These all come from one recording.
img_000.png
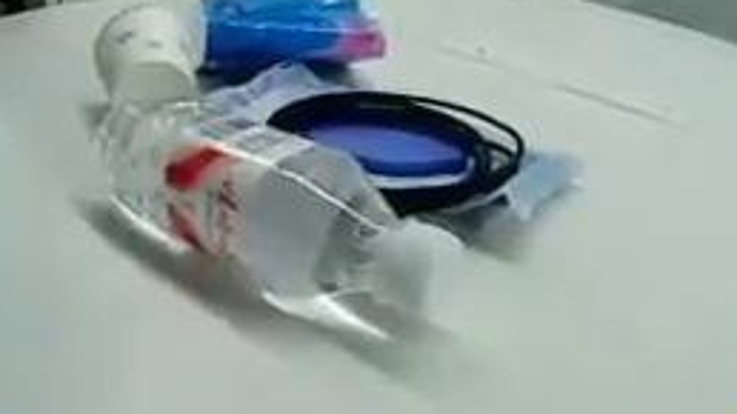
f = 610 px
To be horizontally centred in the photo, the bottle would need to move right.
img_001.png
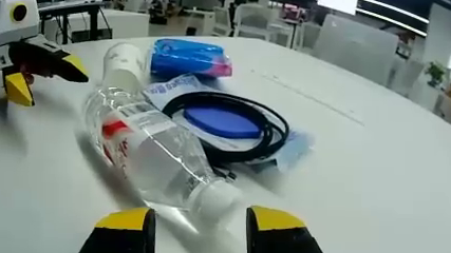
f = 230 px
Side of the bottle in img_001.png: left.
